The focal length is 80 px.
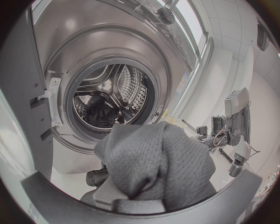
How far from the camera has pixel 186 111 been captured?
2.166 m

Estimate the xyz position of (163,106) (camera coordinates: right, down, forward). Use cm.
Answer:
(11.7, -2.5, 36.0)

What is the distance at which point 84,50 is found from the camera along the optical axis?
0.350 feet

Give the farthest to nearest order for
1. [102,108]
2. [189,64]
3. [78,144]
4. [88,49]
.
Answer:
[102,108] → [189,64] → [78,144] → [88,49]

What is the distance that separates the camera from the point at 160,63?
0.218m

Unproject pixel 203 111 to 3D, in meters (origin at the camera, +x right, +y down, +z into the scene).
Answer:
(1.812, 0.006, 1.786)

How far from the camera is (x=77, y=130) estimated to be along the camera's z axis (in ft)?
0.617

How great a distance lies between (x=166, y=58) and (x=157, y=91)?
0.395ft

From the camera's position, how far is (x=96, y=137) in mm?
260

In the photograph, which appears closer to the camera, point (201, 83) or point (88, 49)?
point (88, 49)

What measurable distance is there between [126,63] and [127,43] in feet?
0.164

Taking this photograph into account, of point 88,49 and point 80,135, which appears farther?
point 80,135

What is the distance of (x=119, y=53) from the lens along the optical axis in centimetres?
14.6

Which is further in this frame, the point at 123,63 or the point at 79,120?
the point at 79,120

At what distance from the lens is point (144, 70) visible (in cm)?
20.1

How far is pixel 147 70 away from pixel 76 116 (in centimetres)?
27.6

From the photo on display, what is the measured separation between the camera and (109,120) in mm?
384

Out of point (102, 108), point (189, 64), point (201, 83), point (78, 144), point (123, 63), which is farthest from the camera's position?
point (201, 83)

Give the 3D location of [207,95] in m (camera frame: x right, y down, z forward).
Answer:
(1.914, -0.469, 1.700)

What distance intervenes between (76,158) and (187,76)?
638 millimetres

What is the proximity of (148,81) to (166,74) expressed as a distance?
2.98 inches

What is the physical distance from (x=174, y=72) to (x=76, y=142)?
444 mm

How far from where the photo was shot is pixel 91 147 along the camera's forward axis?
24.9 cm
